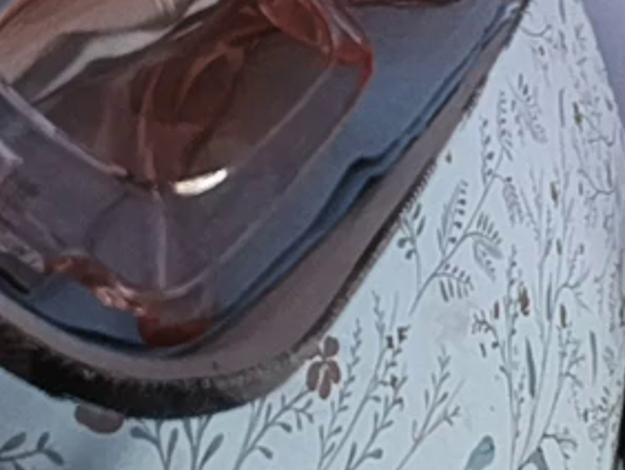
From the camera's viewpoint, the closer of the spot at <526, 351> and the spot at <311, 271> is the spot at <311, 271>.
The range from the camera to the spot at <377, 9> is 4.9 in.
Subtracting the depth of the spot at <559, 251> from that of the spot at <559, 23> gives 3.5 in.
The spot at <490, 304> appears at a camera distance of 9.9 in.
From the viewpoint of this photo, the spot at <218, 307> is 3.0 in away.
